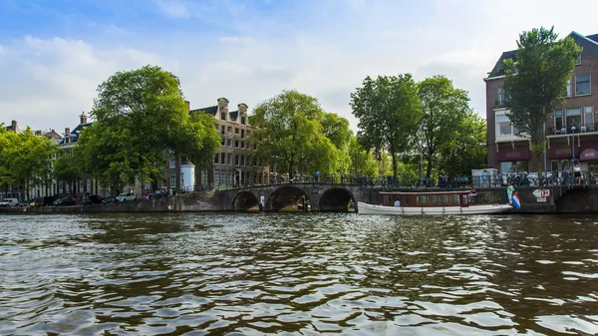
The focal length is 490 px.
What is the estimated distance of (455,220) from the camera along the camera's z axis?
1204 inches

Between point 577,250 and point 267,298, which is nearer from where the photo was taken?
point 267,298

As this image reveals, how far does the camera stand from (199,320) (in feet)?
25.4

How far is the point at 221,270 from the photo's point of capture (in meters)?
12.5

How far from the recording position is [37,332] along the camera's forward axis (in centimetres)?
723

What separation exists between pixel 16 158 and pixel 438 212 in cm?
6156

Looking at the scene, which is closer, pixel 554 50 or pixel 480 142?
pixel 554 50

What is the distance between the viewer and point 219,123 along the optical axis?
7394cm

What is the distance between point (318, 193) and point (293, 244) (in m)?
34.9

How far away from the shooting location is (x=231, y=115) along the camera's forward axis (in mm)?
79625

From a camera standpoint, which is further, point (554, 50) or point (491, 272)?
point (554, 50)

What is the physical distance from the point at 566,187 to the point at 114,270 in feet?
115

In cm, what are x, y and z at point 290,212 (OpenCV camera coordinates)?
(-86, 457, 5000)

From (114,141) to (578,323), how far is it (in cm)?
5363

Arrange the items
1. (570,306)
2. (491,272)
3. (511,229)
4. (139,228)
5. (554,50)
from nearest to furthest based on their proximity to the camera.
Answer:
(570,306) → (491,272) → (511,229) → (139,228) → (554,50)

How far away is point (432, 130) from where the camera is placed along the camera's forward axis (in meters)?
57.3

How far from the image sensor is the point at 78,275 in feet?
39.5

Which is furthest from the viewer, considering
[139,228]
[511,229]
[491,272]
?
[139,228]

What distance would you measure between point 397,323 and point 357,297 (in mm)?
1827

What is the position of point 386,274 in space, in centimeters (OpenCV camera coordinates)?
(207, 253, 1162)

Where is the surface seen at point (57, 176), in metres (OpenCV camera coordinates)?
(-37.51, 1.39, 76.12)

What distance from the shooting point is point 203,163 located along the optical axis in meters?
62.0

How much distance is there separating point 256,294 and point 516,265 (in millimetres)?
7137
